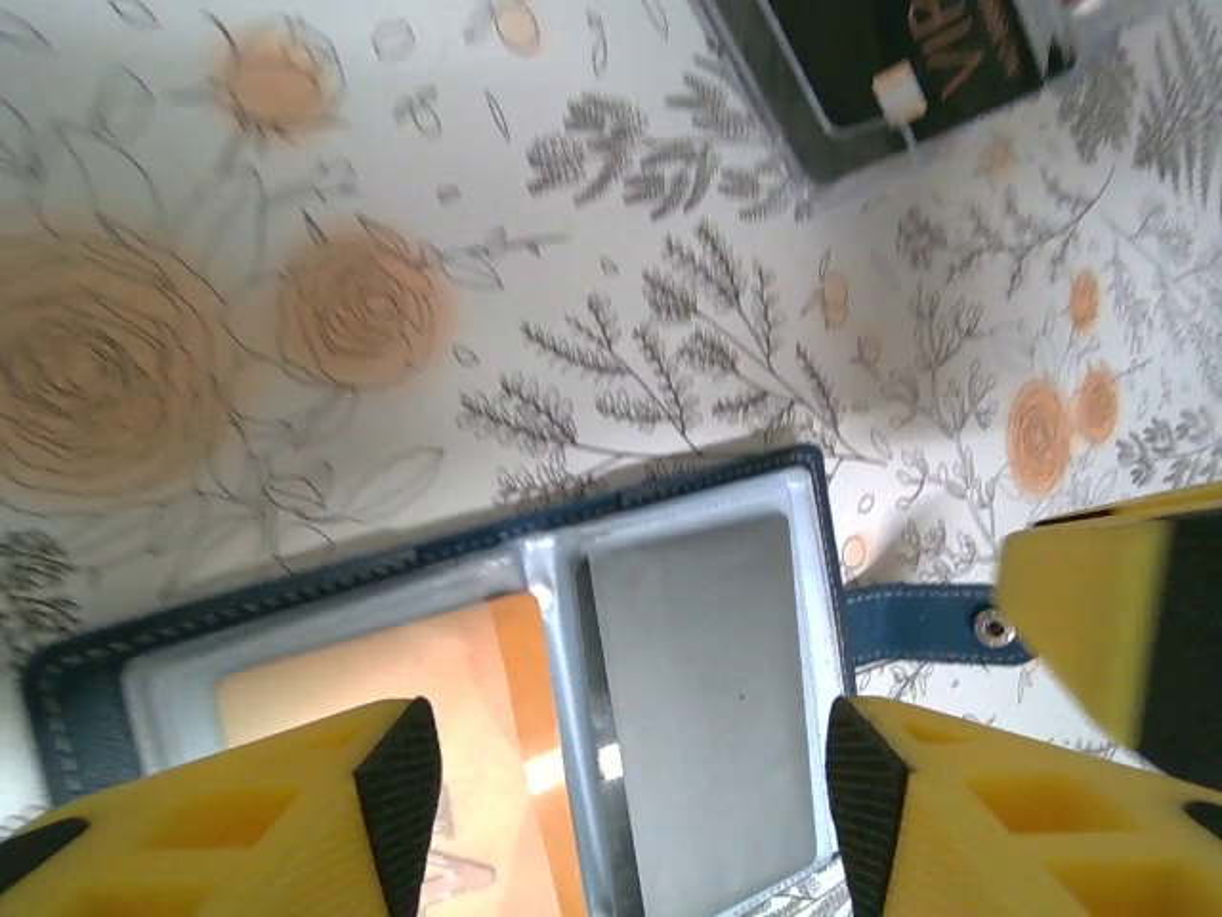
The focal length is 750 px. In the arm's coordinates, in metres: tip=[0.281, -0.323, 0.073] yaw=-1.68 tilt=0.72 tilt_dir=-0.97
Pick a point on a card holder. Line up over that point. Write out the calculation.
Card holder: pixel (388, 562)
Where the gripper would land: (488, 655)
Gap right in the image ≈ -0.015 m
Gap up in the image ≈ 0.016 m
Image right, in the arm's axes = (cos(yaw), sin(yaw)) = (cos(-1.68), sin(-1.68)) = (-0.109, -0.994)
Image up, in the arm's axes = (-sin(yaw), cos(yaw)) = (0.994, -0.109)
Move = gap right × image right + gap up × image up = -0.015 × (-0.109, -0.994) + 0.016 × (0.994, -0.109) = (0.018, 0.013) m
Goal = tip + move = (0.281, -0.323) + (0.018, 0.013) = (0.299, -0.310) m
Distance to move = √(0.018² + 0.013²) = 0.022 m
Lined up before the move (within 0.02 m)? 0.022 ≥ 0.02, so no
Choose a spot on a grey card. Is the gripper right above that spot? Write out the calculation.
Grey card: pixel (707, 669)
Where the gripper would land: (488, 655)
Gap right in the image ≈ 0.052 m
Gap up in the image ≈ -0.011 m
Image right, in the arm's axes = (cos(yaw), sin(yaw)) = (cos(-1.68), sin(-1.68)) = (-0.109, -0.994)
Image up, in the arm's axes = (-sin(yaw), cos(yaw)) = (0.994, -0.109)
Move = gap right × image right + gap up × image up = 0.052 × (-0.109, -0.994) + (-0.011) × (0.994, -0.109) = (-0.017, -0.050) m
Goal = tip + move = (0.281, -0.323) + (-0.017, -0.050) = (0.264, -0.373) m
Distance to move = √((-0.017)² + (-0.050)²) = 0.053 m
Lined up (within 0.02 m)? 0.053 ≥ 0.02, so no
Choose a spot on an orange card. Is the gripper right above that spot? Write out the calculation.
Orange card: pixel (382, 679)
Where the gripper would land: (488, 655)
Gap right in the image ≈ -0.019 m
Gap up in the image ≈ -0.002 m
Image right, in the arm's axes = (cos(yaw), sin(yaw)) = (cos(-1.68), sin(-1.68)) = (-0.109, -0.994)
Image up, in the arm's axes = (-sin(yaw), cos(yaw)) = (0.994, -0.109)
Move = gap right × image right + gap up × image up = -0.019 × (-0.109, -0.994) + (-0.002) × (0.994, -0.109) = (0.000, 0.019) m
Goal = tip + move = (0.281, -0.323) + (0.000, 0.019) = (0.281, -0.304) m
Distance to move = √(0.000² + 0.019²) = 0.019 m
Lined up (within 0.02 m)? 0.019 < 0.02, so yes
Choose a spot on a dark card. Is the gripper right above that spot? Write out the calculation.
Dark card: pixel (898, 58)
Where the gripper would land: (488, 655)
Gap right in the image ≈ 0.082 m
Gap up in the image ≈ 0.117 m
Image right, in the arm's axes = (cos(yaw), sin(yaw)) = (cos(-1.68), sin(-1.68)) = (-0.109, -0.994)
Image up, in the arm's axes = (-sin(yaw), cos(yaw)) = (0.994, -0.109)
Move = gap right × image right + gap up × image up = 0.082 × (-0.109, -0.994) + 0.117 × (0.994, -0.109) = (0.107, -0.094) m
Goal = tip + move = (0.281, -0.323) + (0.107, -0.094) = (0.388, -0.417) m
Distance to move = √(0.107² + (-0.094)²) = 0.142 m
Lined up (within 0.02 m)? 0.142 ≥ 0.02, so no
